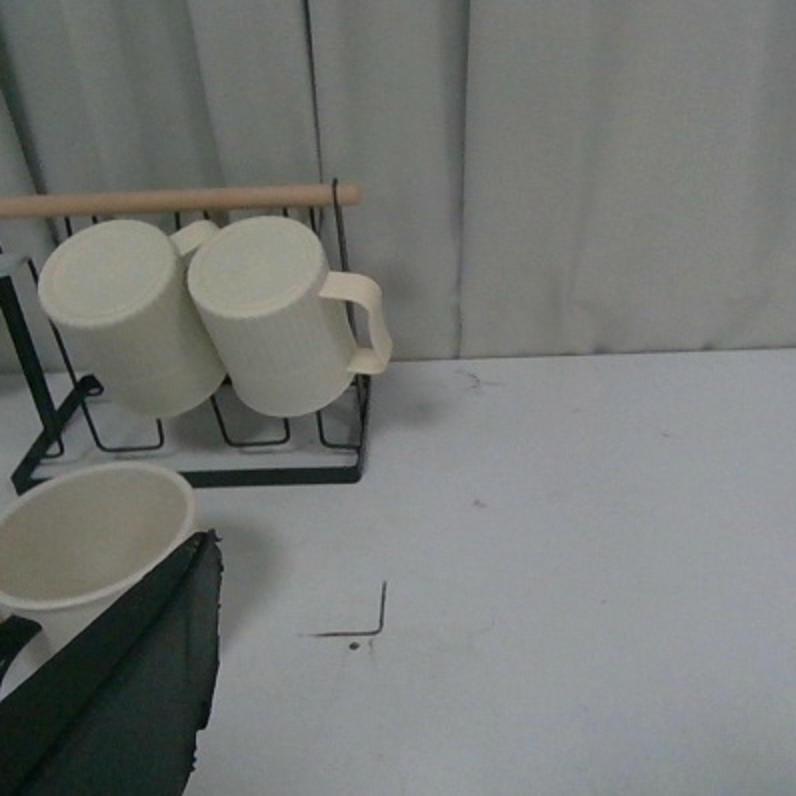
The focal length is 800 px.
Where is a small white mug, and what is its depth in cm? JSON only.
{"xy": [85, 533], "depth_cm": 39.4}
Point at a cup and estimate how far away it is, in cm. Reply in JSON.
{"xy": [269, 297], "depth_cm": 41.2}
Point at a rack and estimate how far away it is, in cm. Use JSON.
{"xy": [233, 447], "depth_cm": 52.9}
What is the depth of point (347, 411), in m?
0.562
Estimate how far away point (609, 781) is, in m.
0.339
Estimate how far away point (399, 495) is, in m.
0.500
